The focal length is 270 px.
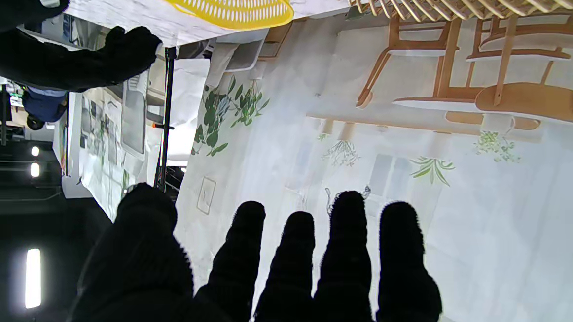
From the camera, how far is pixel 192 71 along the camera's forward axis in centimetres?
117.2

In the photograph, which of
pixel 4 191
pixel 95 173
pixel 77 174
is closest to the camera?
pixel 95 173

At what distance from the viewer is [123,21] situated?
2.266 ft

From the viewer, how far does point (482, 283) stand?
0.49 meters

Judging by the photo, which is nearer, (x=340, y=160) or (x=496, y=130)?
(x=496, y=130)

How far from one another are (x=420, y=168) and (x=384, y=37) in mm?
340

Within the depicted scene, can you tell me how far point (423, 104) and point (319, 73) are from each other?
0.972ft

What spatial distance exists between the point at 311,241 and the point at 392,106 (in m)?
0.59

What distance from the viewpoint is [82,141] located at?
2.23 metres

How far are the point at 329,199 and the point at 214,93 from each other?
651mm

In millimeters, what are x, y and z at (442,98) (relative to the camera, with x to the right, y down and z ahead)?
(328, -130, 588)

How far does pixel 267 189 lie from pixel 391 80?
443mm

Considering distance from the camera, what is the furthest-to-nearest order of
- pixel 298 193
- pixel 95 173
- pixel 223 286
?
1. pixel 95 173
2. pixel 298 193
3. pixel 223 286

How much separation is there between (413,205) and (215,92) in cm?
81.7

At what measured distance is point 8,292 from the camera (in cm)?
332.3

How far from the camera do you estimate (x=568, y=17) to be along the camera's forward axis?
19.79 inches

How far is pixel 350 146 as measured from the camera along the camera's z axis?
2.260 feet

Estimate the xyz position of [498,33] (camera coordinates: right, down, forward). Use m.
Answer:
(0.414, -0.249, 0.555)

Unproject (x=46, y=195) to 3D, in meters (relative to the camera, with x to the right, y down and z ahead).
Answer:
(-4.514, 0.640, 4.786)

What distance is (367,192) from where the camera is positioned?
0.64m

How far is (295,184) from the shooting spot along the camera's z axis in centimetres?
76.0

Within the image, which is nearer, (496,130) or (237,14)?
(237,14)

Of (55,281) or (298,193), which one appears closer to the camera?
(298,193)
